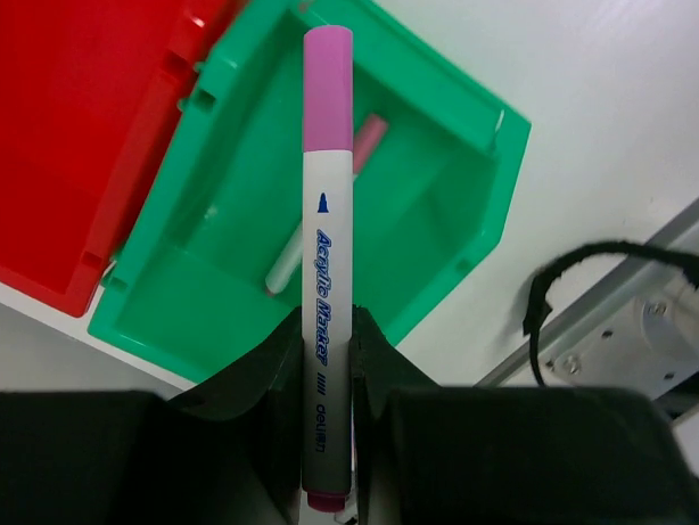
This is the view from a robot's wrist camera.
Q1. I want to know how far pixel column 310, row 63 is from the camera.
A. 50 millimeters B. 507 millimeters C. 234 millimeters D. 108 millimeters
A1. D

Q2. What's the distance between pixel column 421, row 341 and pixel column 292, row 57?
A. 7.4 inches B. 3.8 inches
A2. A

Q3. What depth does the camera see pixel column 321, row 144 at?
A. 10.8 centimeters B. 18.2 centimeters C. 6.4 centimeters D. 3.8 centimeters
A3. A

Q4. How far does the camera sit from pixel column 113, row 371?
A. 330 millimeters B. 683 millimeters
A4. A

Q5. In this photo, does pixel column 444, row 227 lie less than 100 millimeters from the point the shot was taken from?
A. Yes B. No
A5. B

